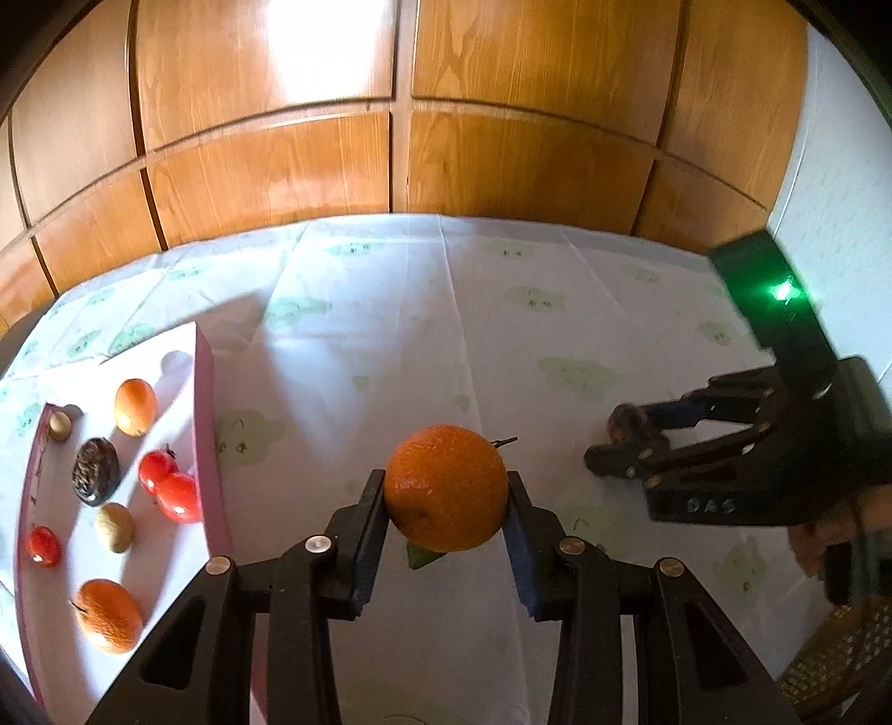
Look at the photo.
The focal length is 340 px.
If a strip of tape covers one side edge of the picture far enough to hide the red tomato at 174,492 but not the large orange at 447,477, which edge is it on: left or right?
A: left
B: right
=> A
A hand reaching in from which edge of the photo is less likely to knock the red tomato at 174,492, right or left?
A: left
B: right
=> B
